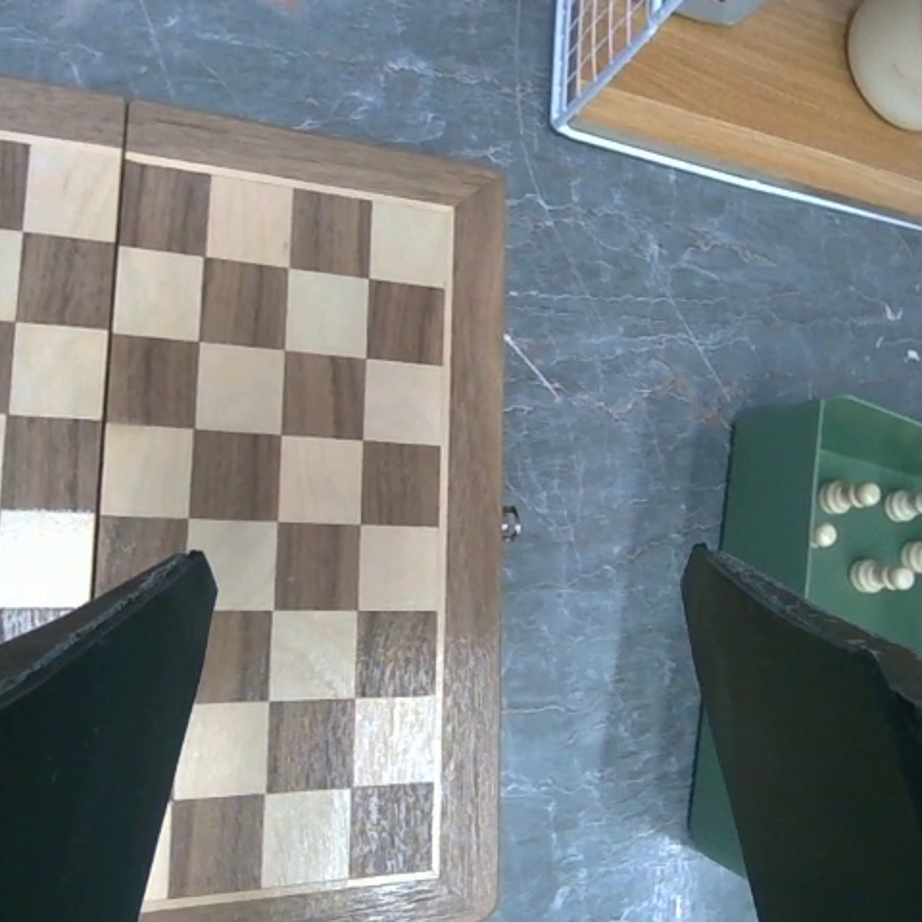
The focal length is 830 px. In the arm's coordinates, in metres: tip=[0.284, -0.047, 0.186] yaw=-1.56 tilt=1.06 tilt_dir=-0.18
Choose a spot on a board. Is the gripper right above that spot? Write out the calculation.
Board: pixel (175, 321)
Going straight down, the gripper lands at: (307, 577)
Gap right in the image ≈ -0.048 m
Gap up in the image ≈ 0.088 m
Image right, in the arm's axes = (cos(yaw), sin(yaw)) = (cos(-1.56), sin(-1.56)) = (0.011, -1.000)
Image up, in the arm's axes = (-sin(yaw), cos(yaw)) = (1.000, 0.011)
Move = gap right × image right + gap up × image up = -0.048 × (0.011, -1.000) + 0.088 × (1.000, 0.011) = (0.087, 0.049) m
Target = tip + move = (0.284, -0.047) + (0.087, 0.049) = (0.371, 0.002) m
Length of the move = √(0.087² + 0.049²) = 0.100 m
Lined up (within 0.02 m)? 0.100 ≥ 0.02, so no
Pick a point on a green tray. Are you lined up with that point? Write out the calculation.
Green tray: pixel (813, 442)
Going straight down, the gripper lands at: (307, 577)
Gap right in the image ≈ 0.201 m
Gap up in the image ≈ 0.055 m
Image right, in the arm's axes = (cos(yaw), sin(yaw)) = (cos(-1.56), sin(-1.56)) = (0.011, -1.000)
Image up, in the arm's axes = (-sin(yaw), cos(yaw)) = (1.000, 0.011)
Move = gap right × image right + gap up × image up = 0.201 × (0.011, -1.000) + 0.055 × (1.000, 0.011) = (0.057, -0.200) m
Target = tip + move = (0.284, -0.047) + (0.057, -0.200) = (0.341, -0.247) m
Length of the move = √(0.057² + (-0.200)²) = 0.208 m
Lined up (within 0.02 m)? 0.208 ≥ 0.02, so no
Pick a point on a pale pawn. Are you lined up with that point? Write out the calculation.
Pale pawn: pixel (909, 504)
Going straight down, the gripper lands at: (307, 577)
Gap right in the image ≈ 0.304 m
Gap up in the image ≈ 0.038 m
Image right, in the arm's axes = (cos(yaw), sin(yaw)) = (cos(-1.56), sin(-1.56)) = (0.011, -1.000)
Image up, in the arm's axes = (-sin(yaw), cos(yaw)) = (1.000, 0.011)
Move = gap right × image right + gap up × image up = 0.304 × (0.011, -1.000) + 0.038 × (1.000, 0.011) = (0.041, -0.304) m
Target = tip + move = (0.284, -0.047) + (0.041, -0.304) = (0.325, -0.351) m
Length of the move = √(0.041² + (-0.304)²) = 0.307 m
Lined up (within 0.02 m)? 0.307 ≥ 0.02, so no
